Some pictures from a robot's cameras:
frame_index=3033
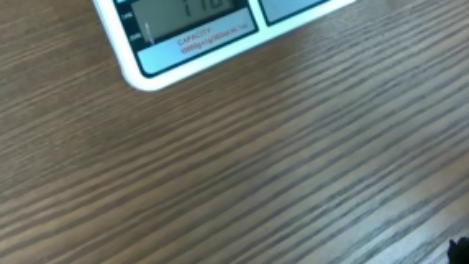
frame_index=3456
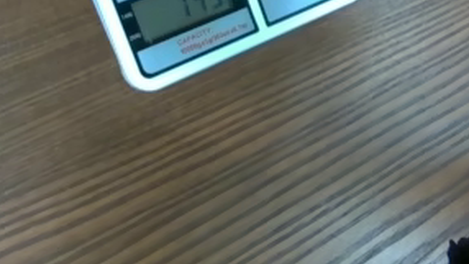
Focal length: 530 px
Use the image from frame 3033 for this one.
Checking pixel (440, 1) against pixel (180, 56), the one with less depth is pixel (180, 56).
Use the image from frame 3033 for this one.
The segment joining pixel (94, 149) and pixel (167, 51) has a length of 6 cm.
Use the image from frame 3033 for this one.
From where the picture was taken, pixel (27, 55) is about 24 cm away.
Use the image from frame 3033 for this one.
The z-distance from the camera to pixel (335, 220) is 31 cm.
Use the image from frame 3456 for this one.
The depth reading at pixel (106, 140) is 26 cm.
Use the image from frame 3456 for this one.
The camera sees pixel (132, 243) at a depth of 26 cm.
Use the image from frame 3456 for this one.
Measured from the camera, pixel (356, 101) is 32 cm away.
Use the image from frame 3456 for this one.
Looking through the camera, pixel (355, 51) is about 32 cm away.
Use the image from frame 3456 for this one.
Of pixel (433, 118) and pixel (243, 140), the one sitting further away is pixel (433, 118).
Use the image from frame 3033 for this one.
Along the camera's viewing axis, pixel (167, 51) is 25 cm out.
